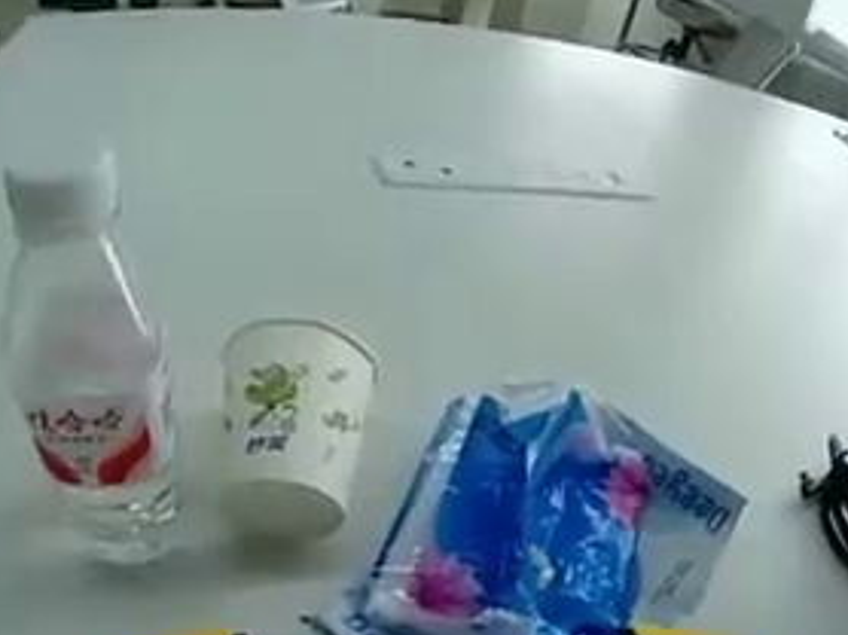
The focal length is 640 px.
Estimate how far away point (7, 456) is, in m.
0.261
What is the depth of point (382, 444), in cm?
32.2
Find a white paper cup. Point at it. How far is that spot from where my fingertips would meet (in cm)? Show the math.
Where the fingertips would meet: at (422, 603), depth: about 12.4 cm
White paper cup: at (297, 373), depth: about 26.3 cm
Forward = object depth - fingertip depth = 26.3 - 12.4 = 13.9 cm
Right of the fingertips: about -5.5 cm
Down from the fingertips: about -4.3 cm
Total distance = sqrt(forward^2 + right^2 + down^2) = sqrt(13.9^2 + (-5.5)^2 + (-4.3)^2) = 15.6 cm
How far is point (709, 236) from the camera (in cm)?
59.5
